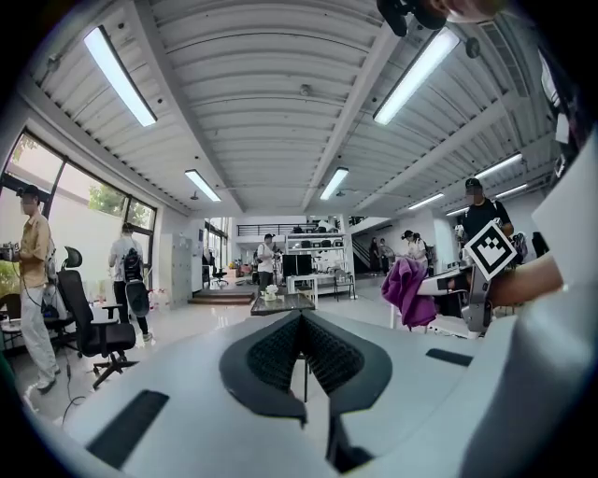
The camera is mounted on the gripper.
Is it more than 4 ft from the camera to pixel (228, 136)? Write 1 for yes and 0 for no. 1
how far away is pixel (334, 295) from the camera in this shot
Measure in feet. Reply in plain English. 13.7 ft, roughly.
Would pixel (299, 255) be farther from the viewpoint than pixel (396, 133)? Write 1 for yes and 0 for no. 1
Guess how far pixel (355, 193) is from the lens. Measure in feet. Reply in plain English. Maybe 13.0 ft.
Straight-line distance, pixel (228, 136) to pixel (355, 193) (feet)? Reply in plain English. roughly 11.6 ft
